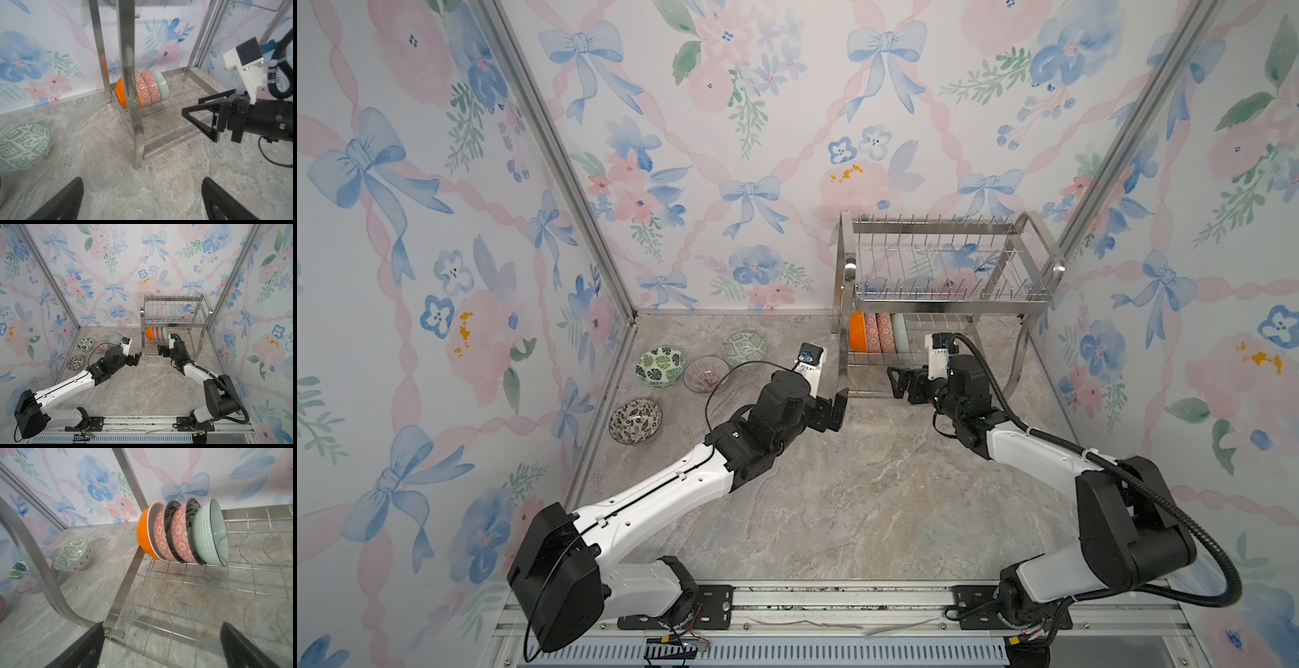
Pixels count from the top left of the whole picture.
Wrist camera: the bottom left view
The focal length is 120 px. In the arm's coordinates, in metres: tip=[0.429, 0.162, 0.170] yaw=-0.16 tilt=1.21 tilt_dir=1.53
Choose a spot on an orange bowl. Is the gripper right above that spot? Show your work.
Orange bowl: at (144, 534)
Where the gripper would land: (189, 653)
Offset right in the picture ≈ -0.041 m
Offset up in the picture ≈ 0.156 m
Picture right, in the arm's axes = (cos(yaw), sin(yaw)) = (cos(-0.16), sin(-0.16)) = (0.987, -0.159)
Picture up, in the arm's axes = (-sin(yaw), cos(yaw)) = (0.159, 0.987)
Move = offset right × picture right + offset up × picture up = -0.041 × (0.987, -0.159) + 0.156 × (0.159, 0.987) = (-0.016, 0.160) m
Goal = tip + move = (0.429, 0.162) + (-0.016, 0.160) = (0.413, 0.322) m
Distance to move = √((-0.016)² + 0.160²) = 0.161 m
Lined up (within 0.02 m)? 0.161 ≥ 0.02, so no
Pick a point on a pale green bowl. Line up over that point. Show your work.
Pale green bowl: at (207, 538)
Where the gripper would land: (189, 653)
Offset right in the picture ≈ 0.061 m
Offset up in the picture ≈ 0.117 m
Picture right, in the arm's axes = (cos(yaw), sin(yaw)) = (cos(-0.16), sin(-0.16)) = (0.987, -0.159)
Picture up, in the arm's axes = (-sin(yaw), cos(yaw)) = (0.159, 0.987)
Move = offset right × picture right + offset up × picture up = 0.061 × (0.987, -0.159) + 0.117 × (0.159, 0.987) = (0.079, 0.106) m
Goal = tip + move = (0.429, 0.162) + (0.079, 0.106) = (0.508, 0.268) m
Distance to move = √(0.079² + 0.106²) = 0.132 m
Already lined up (within 0.02 m)? 0.132 ≥ 0.02, so no
